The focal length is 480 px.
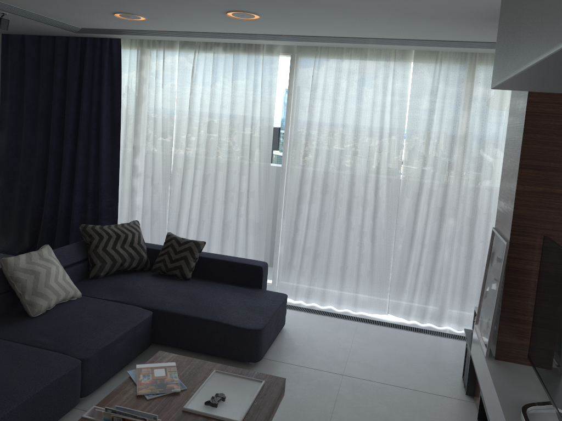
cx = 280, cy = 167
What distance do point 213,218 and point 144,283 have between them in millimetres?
1194

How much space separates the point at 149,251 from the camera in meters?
4.63

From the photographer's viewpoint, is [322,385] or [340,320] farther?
[340,320]

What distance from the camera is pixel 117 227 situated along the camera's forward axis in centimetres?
446

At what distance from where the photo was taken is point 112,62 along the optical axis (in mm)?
5300

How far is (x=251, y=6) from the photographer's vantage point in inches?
129

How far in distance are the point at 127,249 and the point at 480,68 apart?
3.58 metres

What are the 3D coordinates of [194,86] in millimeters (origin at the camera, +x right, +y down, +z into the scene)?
(-906, -839, 5050)

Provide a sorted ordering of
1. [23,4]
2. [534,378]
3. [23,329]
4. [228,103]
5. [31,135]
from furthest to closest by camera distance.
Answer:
[31,135] → [228,103] → [23,4] → [23,329] → [534,378]

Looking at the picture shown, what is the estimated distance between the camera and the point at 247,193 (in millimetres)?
5000

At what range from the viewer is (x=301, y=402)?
3140 mm

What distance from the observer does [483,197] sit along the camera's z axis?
4.43 m

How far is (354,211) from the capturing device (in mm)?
4704

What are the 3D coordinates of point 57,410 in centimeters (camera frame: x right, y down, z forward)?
(-123, 135, 268)

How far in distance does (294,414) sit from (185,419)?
0.93m

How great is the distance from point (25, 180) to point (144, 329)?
307cm

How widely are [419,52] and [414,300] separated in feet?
7.63

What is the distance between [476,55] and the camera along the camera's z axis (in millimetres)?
4326

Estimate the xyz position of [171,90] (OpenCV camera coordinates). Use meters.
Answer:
(-1.17, -0.82, 5.16)

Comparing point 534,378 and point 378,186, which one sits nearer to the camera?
point 534,378

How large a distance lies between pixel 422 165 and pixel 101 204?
3.44m

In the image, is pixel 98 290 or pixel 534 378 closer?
pixel 534 378

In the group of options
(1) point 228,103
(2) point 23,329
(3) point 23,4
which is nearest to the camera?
(2) point 23,329
